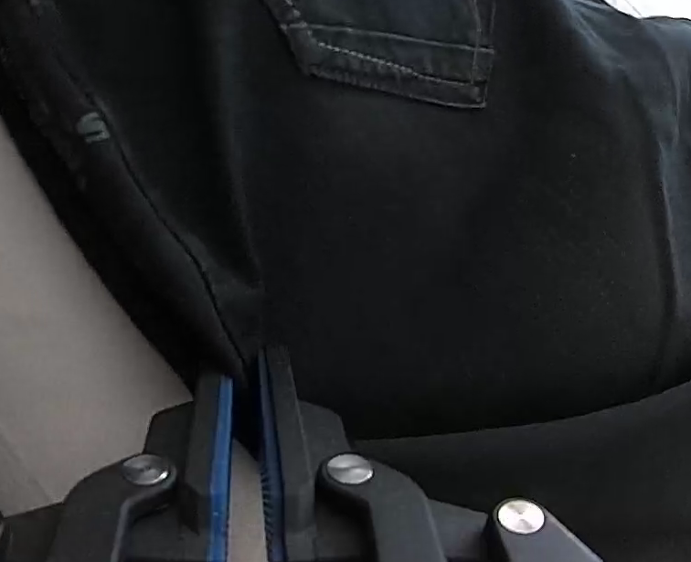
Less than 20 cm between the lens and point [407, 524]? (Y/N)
Y
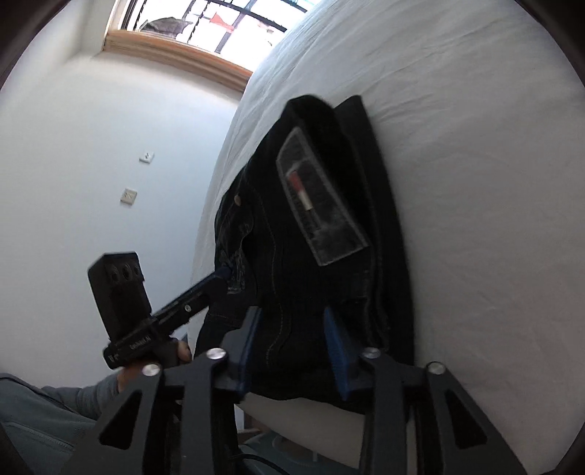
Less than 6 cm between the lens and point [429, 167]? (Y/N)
N
